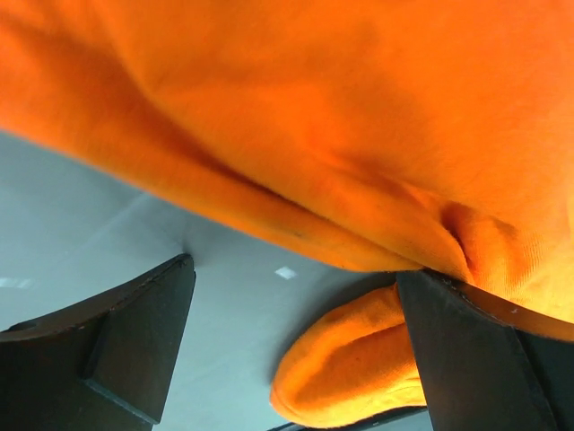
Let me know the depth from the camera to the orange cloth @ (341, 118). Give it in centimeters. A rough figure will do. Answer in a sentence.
From the viewpoint of this photo, the orange cloth @ (341, 118) is 10 cm away.

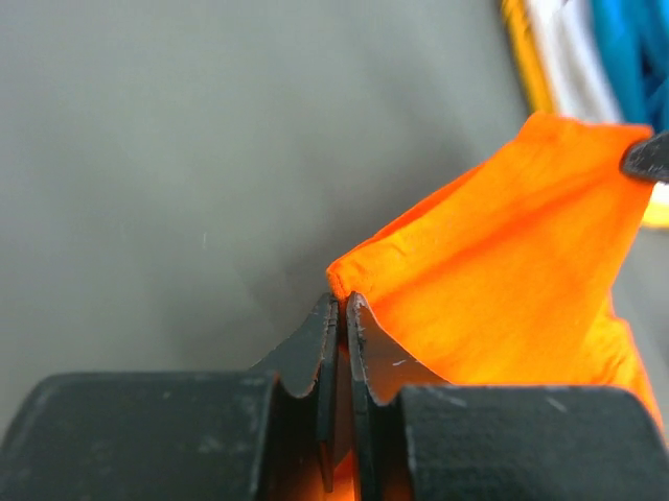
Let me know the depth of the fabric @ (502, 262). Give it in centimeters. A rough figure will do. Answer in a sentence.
From the viewpoint of this photo, the fabric @ (502, 262) is 18 cm away.

